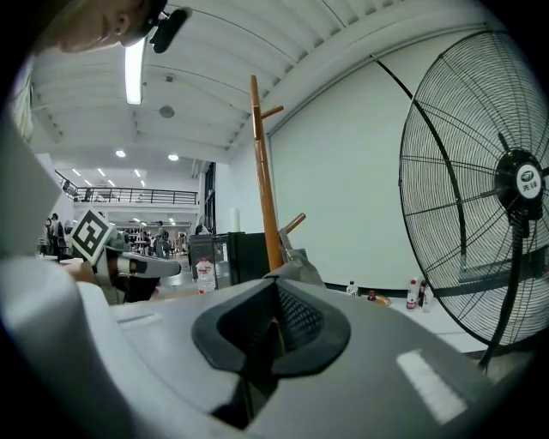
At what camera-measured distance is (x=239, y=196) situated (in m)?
2.104

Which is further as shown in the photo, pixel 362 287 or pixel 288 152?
pixel 288 152

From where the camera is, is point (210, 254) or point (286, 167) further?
point (210, 254)

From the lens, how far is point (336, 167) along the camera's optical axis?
1067mm

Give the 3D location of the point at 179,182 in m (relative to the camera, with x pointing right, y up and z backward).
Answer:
(-4.728, 1.668, -5.297)

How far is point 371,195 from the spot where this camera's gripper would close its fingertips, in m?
1.060

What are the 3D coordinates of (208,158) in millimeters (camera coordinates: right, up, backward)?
(-1374, 1175, -2296)

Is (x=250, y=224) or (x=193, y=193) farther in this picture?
(x=193, y=193)

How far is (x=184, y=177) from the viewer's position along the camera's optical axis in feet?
17.648

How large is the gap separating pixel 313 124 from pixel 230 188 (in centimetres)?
186.0

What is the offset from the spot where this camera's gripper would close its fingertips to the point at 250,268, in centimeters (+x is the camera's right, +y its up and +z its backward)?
(-15.0, -24.9, -60.2)

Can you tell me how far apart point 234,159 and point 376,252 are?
2.588 metres

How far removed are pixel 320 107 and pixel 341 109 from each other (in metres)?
0.285

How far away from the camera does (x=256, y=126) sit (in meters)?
0.314

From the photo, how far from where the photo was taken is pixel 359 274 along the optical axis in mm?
901

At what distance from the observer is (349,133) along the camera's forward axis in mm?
948

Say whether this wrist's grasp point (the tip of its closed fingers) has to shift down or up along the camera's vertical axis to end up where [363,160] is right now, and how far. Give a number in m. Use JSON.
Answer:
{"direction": "up", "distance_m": 0.503}

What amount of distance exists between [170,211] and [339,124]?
278.19 inches

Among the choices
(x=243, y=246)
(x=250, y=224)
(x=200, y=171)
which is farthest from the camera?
(x=200, y=171)

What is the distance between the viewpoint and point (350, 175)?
0.975 meters

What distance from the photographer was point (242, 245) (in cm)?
70.6

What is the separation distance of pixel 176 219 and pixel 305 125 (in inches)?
269.49

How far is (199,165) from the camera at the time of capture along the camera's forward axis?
16.879 ft

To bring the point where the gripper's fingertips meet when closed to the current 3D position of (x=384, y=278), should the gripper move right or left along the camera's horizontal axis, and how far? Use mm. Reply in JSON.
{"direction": "right", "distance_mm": 809}

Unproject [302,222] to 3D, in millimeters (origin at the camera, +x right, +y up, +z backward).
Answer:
(268, -64, -1365)

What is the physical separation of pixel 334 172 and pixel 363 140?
1.228 feet

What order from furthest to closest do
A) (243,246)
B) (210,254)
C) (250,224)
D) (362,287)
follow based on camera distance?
(210,254) → (250,224) → (362,287) → (243,246)
